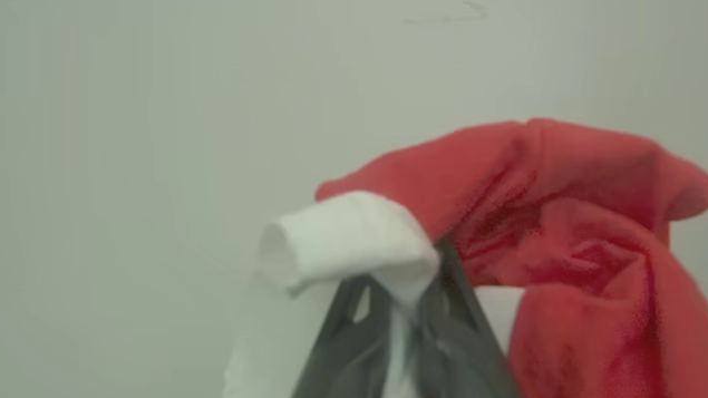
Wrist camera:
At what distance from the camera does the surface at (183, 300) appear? 15.6 inches.
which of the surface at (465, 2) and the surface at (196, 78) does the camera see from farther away The surface at (465, 2).
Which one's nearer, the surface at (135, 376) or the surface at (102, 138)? The surface at (102, 138).
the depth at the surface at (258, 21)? 15.2 inches.
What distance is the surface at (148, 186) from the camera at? 14.3 inches.
